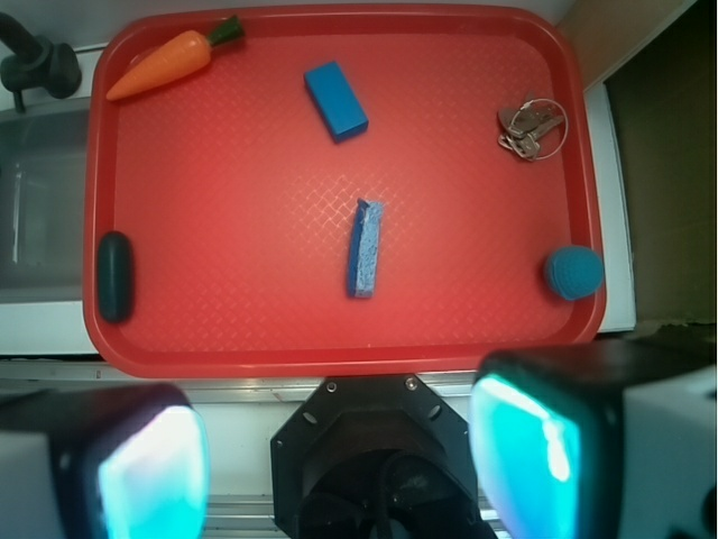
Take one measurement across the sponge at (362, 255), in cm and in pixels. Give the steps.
Real size: about 7.0 cm
Edges: (359, 298), (368, 201)
Size in pixels = sqrt((368 - 359)^2 + (298 - 201)^2) = 97 px
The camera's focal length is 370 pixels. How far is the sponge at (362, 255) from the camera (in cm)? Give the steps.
Depth = focal length * real size / size in pixels = 370 * 7.0 / 97 = 26.7 cm
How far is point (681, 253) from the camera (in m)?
0.25
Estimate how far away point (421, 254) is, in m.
0.28
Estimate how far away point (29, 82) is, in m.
0.27
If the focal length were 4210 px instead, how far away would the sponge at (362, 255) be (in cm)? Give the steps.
Depth = focal length * real size / size in pixels = 4210 * 7.0 / 97 = 303.8 cm
